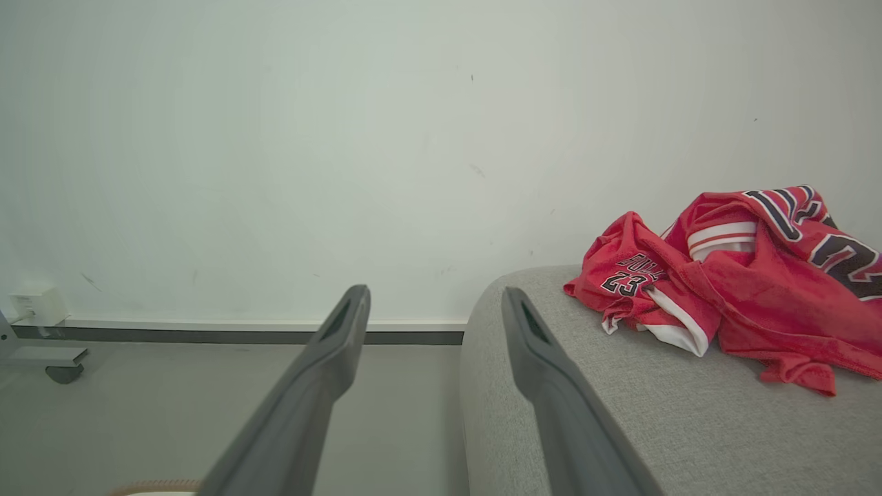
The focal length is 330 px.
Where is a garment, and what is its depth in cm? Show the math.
Position in the image: (758, 259)
Edge pixels: (719, 342), (775, 190)
Span in the image = sqrt((775 - 719)^2 + (342 - 190)^2) = 162 px
True span ≈ 13.3 cm
Distance = focal length * true span / span in the image = 330 * 13.3 / 162 = 27.1 cm
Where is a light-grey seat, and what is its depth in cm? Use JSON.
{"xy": [733, 435], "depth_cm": 22.4}
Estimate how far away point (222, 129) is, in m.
0.611
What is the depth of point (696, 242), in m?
0.298
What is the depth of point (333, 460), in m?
0.579
